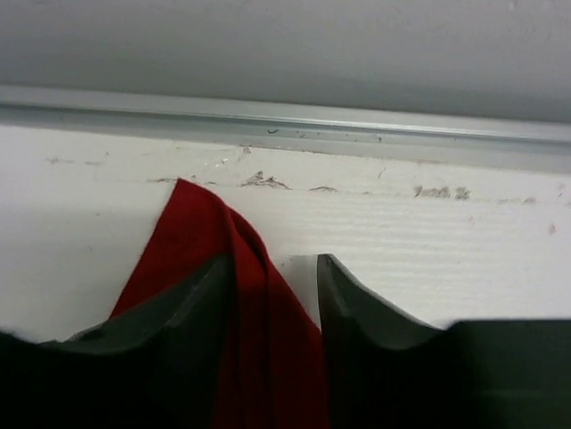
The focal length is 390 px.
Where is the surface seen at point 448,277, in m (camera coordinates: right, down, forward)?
(0.068, 0.026, 0.163)

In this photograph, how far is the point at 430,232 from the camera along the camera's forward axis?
0.168m

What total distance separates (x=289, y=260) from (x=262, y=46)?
0.335ft

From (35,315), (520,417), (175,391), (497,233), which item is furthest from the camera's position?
(497,233)

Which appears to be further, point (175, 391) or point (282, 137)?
point (282, 137)

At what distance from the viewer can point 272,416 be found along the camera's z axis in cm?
13.4

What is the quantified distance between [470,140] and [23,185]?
0.209m

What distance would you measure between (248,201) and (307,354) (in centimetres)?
6.6

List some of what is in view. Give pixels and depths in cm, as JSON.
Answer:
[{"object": "metal rail", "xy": [365, 134], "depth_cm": 19.6}, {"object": "red t-shirt", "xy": [200, 234], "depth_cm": 15.5}]

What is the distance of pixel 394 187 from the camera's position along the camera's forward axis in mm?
174

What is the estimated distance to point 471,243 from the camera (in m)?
0.168

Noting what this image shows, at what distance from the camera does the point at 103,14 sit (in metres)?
0.175

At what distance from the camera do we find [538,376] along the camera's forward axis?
31mm

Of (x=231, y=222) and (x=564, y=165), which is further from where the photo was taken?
(x=564, y=165)

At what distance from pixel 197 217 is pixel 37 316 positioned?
0.070m

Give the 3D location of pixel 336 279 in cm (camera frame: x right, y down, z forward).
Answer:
(1.5, 1.9, 11.2)

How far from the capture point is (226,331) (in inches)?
5.37

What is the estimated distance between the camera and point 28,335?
0.144 m
